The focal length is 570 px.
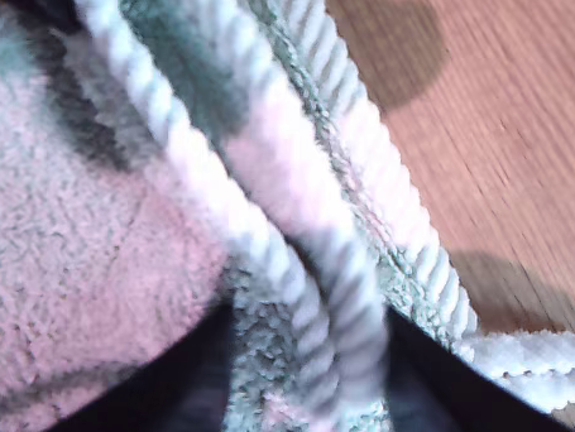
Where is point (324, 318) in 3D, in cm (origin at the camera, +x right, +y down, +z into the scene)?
(0.8, 2.1, 11.9)

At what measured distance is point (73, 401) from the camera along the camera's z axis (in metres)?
0.131

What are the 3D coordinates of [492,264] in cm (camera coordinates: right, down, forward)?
(5.9, 1.4, 16.3)

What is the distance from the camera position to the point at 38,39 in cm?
12.9

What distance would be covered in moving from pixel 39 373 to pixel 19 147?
0.051m

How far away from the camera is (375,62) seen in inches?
6.46

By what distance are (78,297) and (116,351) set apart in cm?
1.5

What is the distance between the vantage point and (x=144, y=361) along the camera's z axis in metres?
0.136

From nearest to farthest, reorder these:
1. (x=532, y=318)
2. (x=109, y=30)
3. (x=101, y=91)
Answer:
(x=109, y=30)
(x=101, y=91)
(x=532, y=318)

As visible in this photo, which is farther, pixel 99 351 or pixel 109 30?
pixel 99 351

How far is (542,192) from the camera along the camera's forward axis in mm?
166

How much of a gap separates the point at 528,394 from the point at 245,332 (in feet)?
0.255

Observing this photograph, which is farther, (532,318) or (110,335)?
(532,318)

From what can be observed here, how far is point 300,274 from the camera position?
0.118m

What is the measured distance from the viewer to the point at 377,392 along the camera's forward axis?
11.9 centimetres

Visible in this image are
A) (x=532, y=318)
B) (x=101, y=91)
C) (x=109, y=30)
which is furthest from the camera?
(x=532, y=318)

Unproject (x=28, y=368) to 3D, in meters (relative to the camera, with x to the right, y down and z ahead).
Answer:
(-0.057, 0.033, 0.128)

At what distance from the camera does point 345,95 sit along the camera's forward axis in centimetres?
14.9

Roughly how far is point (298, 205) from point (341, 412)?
4.5cm

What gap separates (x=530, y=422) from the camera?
8.2 cm

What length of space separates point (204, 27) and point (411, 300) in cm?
8.4

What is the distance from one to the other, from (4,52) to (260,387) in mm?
94

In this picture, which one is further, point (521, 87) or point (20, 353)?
point (521, 87)
